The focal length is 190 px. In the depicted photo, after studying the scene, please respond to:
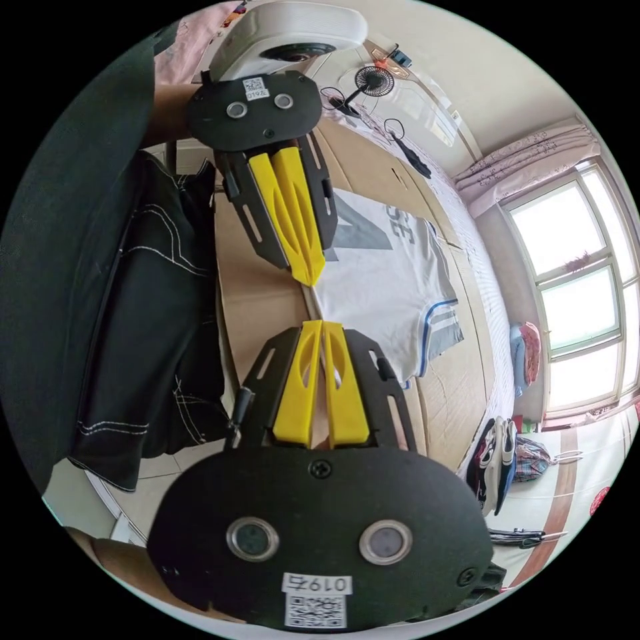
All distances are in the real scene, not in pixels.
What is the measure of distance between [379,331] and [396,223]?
1.108 ft

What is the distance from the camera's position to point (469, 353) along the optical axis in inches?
24.00

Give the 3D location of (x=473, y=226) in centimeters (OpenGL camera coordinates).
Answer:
(196.7, 129.1, -176.1)

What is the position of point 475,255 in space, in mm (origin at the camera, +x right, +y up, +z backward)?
(1425, 647, -1319)

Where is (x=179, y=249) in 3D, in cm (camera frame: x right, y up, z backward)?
(-19.3, 10.3, -19.5)

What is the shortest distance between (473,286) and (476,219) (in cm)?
227.4

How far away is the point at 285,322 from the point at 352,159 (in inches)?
24.37

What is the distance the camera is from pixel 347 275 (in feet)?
1.08

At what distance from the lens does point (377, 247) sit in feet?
1.28

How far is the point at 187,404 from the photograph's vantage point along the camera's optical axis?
200mm

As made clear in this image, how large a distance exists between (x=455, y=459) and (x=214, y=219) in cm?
91.6

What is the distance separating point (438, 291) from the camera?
48.7 centimetres

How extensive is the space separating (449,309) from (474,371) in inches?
14.07

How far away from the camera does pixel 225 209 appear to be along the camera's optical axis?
251 millimetres

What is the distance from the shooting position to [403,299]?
0.39m

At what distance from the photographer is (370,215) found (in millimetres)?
408

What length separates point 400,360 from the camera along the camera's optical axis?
12.64 inches

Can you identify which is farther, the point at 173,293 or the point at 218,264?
the point at 218,264

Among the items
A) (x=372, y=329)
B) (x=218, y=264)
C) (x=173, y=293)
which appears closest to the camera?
(x=173, y=293)

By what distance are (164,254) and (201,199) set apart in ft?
0.48

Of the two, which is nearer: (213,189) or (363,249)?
(213,189)

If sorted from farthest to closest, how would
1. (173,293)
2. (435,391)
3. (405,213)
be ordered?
(405,213)
(435,391)
(173,293)

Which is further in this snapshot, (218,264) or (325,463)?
(218,264)
